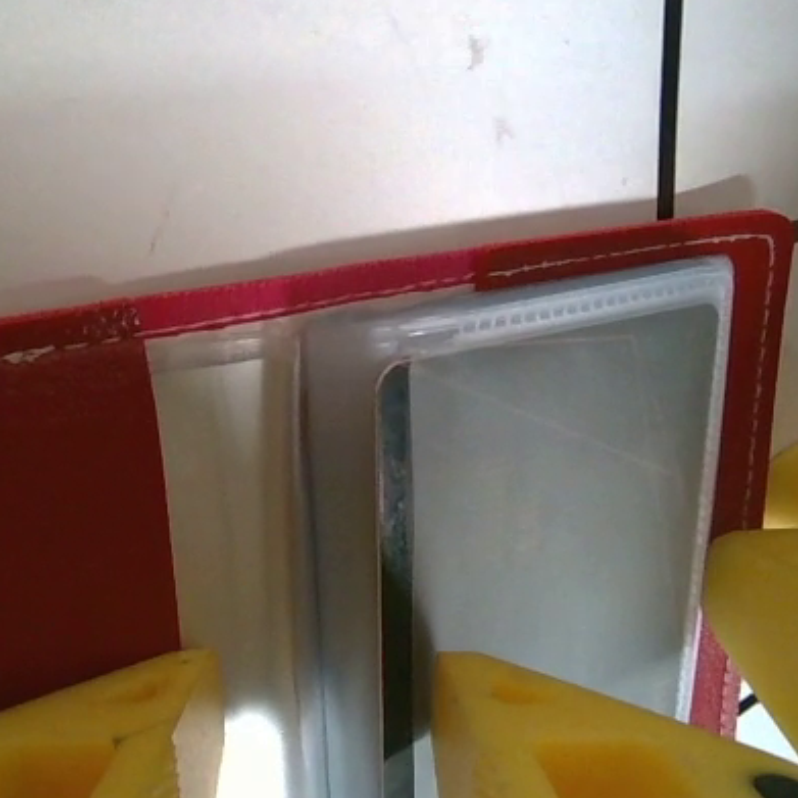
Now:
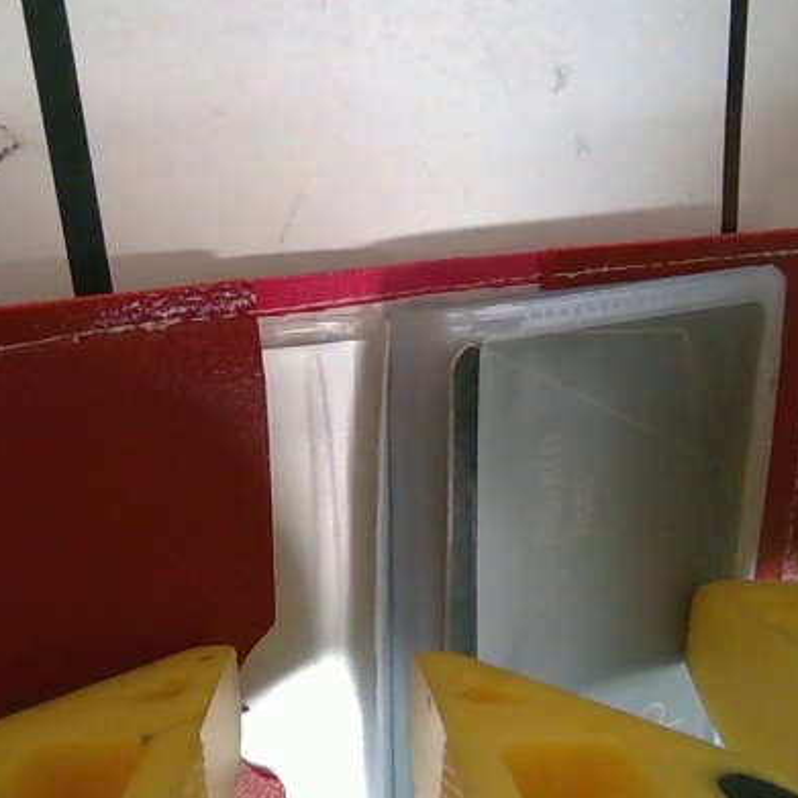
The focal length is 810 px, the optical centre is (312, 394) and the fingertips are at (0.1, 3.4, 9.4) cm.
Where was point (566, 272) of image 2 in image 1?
[502, 270]
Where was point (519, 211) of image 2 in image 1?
[434, 204]
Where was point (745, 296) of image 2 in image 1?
[695, 297]
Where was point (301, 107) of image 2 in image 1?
[170, 90]
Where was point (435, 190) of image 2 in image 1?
[338, 183]
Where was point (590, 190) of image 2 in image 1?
[515, 179]
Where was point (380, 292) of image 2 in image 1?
[290, 305]
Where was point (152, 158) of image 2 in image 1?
out of view
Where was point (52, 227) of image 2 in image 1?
out of view
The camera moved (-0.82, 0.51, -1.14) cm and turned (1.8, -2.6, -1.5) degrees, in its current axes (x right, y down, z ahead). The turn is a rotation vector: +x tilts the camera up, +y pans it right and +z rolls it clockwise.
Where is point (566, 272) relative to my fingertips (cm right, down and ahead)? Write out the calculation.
Same point in image 1: (502, 270)
Lens distortion: small
Without the rotation = (502, 270) rotated by (-1.8, 2.6, 1.5) degrees = (543, 300)
Shift in y = 300 - 272 = 28 px
Pixels from centre = 300 - 394 = -94 px
Depth = (focal length × move down - pixels from centre × move ahead) / shift = (810 × 0.51 - (-94) × (-1.14)) / 28 = (413.1 - 107.16) / 28 = 305.94 / 28 = 10.9 cm
Right of the camera = (x - centre x) × depth / focal length = (566 - 312) × 10.9 / 810 = 3.4 cm
Down from the camera = (y - centre y) × depth / focal length = (272 - 394) × 10.9 / 810 = -1.6 cm
From the fingertips = (right, down, depth) - fingertips = (3.4, -1.6, 10.9) - (0.1, 3.4, 9.4) = (3.3, -5.0, 1.5) cm
If I closed now, would that point be between the fingertips? no
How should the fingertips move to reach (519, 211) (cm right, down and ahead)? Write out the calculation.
Same point in image 1: (434, 204)
Lens distortion: small
Without the rotation = (434, 204) rotated by (-1.8, 2.6, 1.5) degrees = (476, 233)
Shift in x = 476 - 519 = -43 px
Pixels from centre = 476 - 312 = 164 px
Depth = (focal length × move right - pixels from centre × move ahead) / shift = (810 × (-0.82) - 164 × (-1.14)) / (-43) = (-664.2 - (-186.96)) / (-43) = -477.24 / (-43) = 11.1 cm
Right of the camera = (x - centre x) × depth / focal length = (519 - 312) × 11.1 / 810 = 2.8 cm
Down from the camera = (y - centre y) × depth / focal length = (211 - 394) × 11.1 / 810 = -2.5 cm
From the fingertips = (right, down, depth) - fingertips = (2.8, -2.5, 11.1) - (0.1, 3.4, 9.4) = (2.7, -5.9, 1.7) cm
If I closed now, would that point be between the fingertips? no
